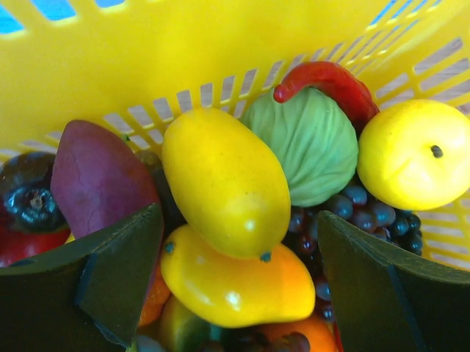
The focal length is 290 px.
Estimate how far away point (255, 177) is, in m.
0.141
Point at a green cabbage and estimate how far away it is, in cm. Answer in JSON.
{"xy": [307, 131], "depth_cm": 18.7}
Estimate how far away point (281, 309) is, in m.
0.181
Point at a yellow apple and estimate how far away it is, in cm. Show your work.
Location: (413, 164)
Endpoints: (413, 100), (413, 210)
Size in pixels = 210 - 100 = 110 px
True size ≈ 7.6 cm
Depth = focal length * true size / size in pixels = 290 * 7.6 / 110 = 20.0 cm
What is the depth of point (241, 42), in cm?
14.0
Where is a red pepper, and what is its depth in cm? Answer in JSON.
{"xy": [325, 76], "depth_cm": 19.0}
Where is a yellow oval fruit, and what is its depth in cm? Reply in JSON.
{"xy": [225, 177], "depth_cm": 14.0}
